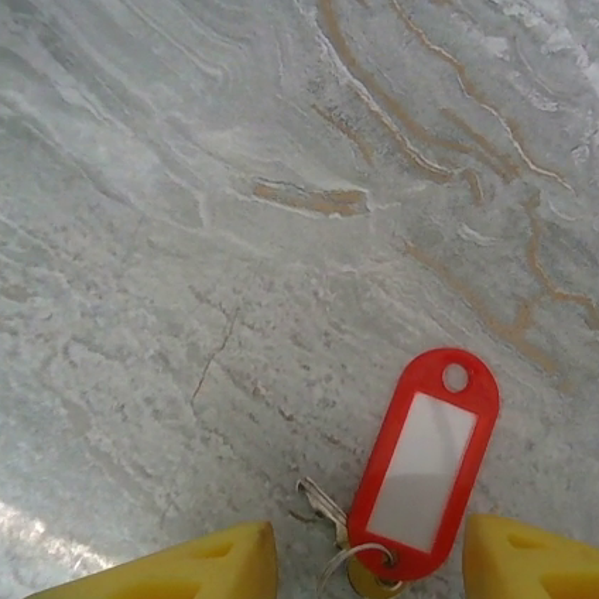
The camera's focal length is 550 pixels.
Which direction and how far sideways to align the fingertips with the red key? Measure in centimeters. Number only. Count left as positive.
-0.9
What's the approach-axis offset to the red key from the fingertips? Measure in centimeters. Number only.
2.0
